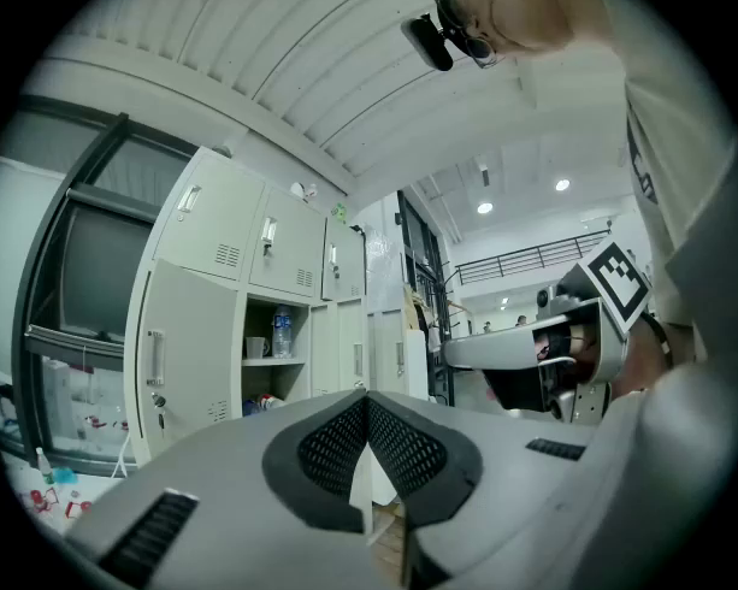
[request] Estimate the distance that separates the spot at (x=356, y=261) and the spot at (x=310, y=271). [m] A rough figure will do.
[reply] Just about 0.32 metres.
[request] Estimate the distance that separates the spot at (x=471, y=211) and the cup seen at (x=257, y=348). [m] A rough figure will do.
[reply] Just about 6.22 metres.
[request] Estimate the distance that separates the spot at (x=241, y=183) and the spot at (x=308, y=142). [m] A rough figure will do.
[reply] Just about 1.26 metres.
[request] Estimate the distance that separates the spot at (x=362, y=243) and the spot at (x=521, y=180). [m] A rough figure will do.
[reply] Just about 5.31 metres.
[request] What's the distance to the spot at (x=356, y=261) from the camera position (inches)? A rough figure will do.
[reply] The spot at (x=356, y=261) sits about 38 inches away.
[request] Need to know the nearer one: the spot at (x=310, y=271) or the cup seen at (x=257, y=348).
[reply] That would be the cup seen at (x=257, y=348).
